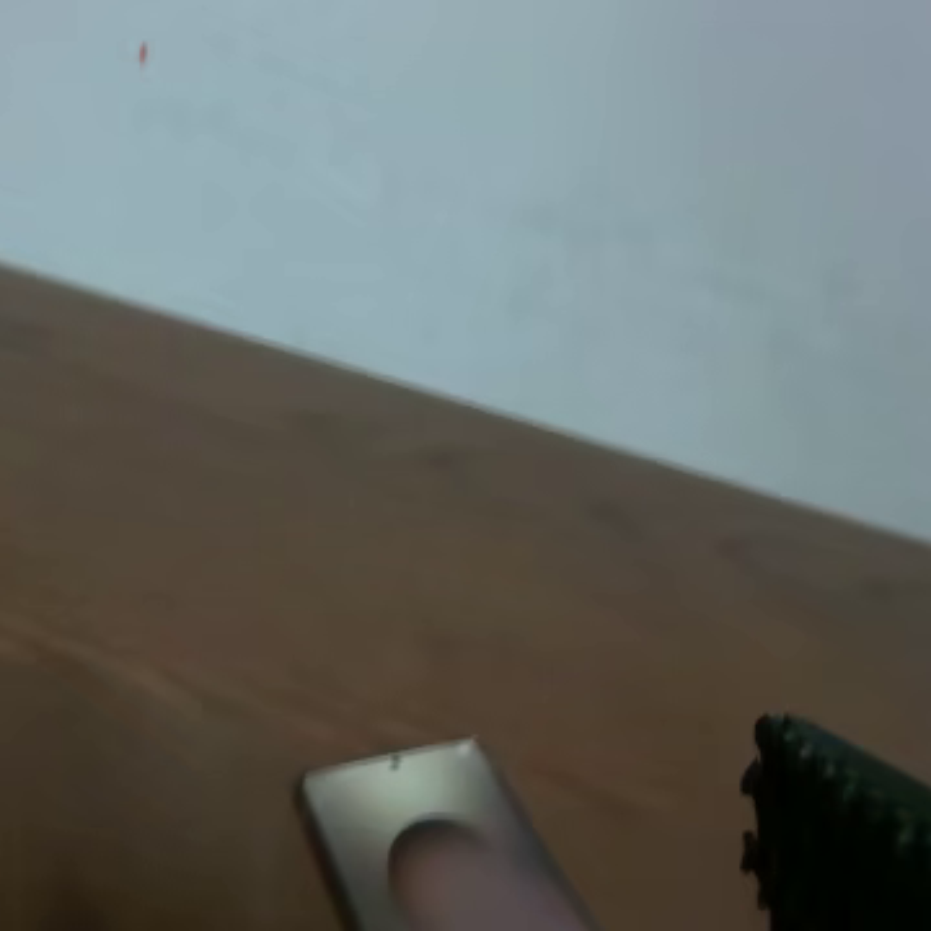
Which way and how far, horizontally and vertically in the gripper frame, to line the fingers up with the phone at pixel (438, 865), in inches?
Right: 0.8 inches / down: 6.5 inches.
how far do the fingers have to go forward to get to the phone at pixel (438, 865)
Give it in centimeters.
Approximately 11.7 centimeters.
